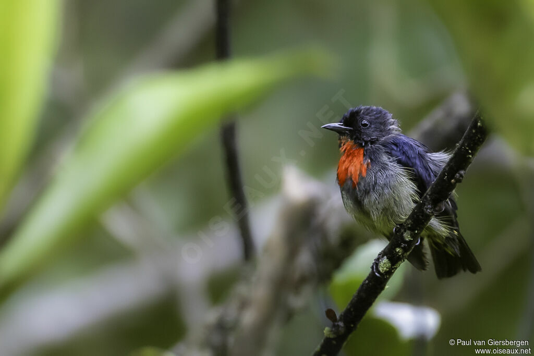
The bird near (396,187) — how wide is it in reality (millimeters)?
45 mm

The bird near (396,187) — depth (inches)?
12.9 in

